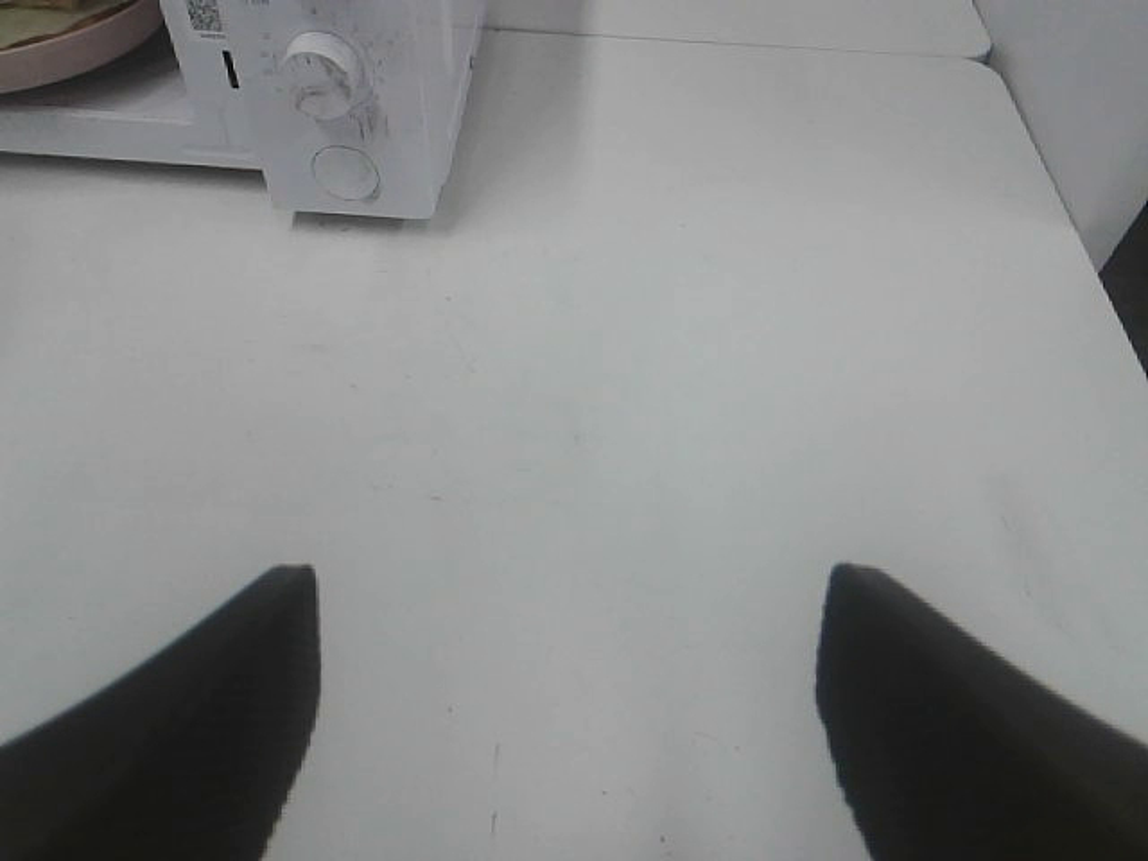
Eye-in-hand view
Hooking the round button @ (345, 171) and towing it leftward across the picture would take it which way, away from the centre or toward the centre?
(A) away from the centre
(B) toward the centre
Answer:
(A)
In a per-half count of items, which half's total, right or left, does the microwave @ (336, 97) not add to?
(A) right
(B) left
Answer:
(A)
